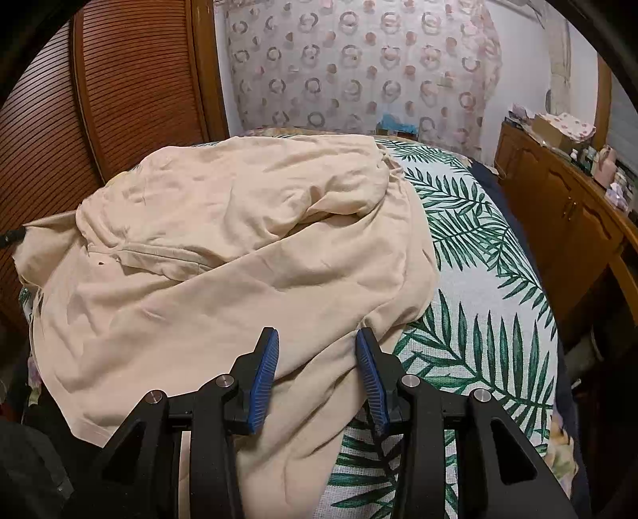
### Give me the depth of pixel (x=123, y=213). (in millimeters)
Approximately 227 mm.

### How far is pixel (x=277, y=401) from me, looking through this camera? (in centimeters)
About 10.1 cm from the camera.

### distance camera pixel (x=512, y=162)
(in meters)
1.258 m, roughly.

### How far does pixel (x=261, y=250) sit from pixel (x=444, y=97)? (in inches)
Roughly 81.0 in.

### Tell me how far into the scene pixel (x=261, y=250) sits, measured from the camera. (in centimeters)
It's 16.3 cm away.

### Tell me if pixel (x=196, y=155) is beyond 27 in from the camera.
No

